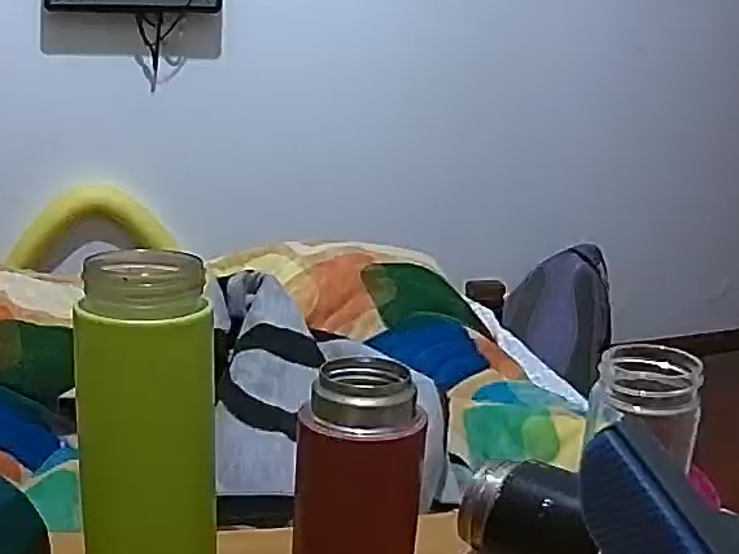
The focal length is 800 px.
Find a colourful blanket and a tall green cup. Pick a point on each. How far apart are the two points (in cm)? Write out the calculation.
Colourful blanket: at (355, 309), depth ≈ 105.1 cm
Tall green cup: at (147, 445), depth ≈ 32.7 cm
Gap in the image plane ≈ 18.5 cm
Depth gap = 105.1 - 32.7 = 72.4 cm
Total distance = sqrt(gap in the image plane^2 + depth gap^2) = sqrt(18.5^2 + 72.4^2) = 74.7 cm
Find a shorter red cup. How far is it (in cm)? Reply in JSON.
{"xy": [359, 493], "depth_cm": 33.8}
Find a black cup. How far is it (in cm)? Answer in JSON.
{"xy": [524, 510], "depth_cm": 36.8}
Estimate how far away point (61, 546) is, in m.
0.418
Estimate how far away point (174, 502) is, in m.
0.334
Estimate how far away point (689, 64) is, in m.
2.052
